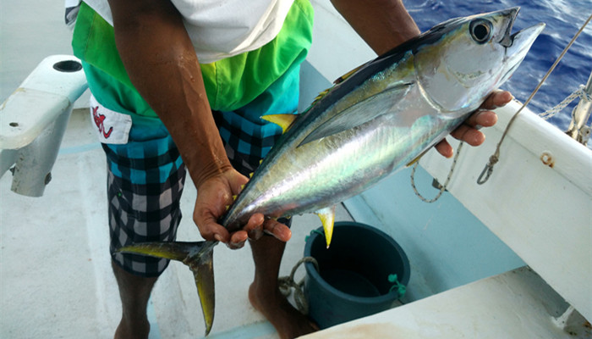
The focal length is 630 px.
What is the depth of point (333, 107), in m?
1.017
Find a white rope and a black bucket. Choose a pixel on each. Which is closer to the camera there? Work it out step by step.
White rope: at (445, 183), depth ≈ 143.2 cm
Black bucket: at (353, 274), depth ≈ 174.7 cm
Depths: 143.2 < 174.7
Answer: white rope
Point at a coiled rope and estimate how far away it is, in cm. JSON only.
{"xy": [297, 286], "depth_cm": 164.7}
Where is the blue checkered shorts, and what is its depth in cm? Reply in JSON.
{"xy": [165, 173], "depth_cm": 130.6}
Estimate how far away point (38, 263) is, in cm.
167.9
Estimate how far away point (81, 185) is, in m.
1.961
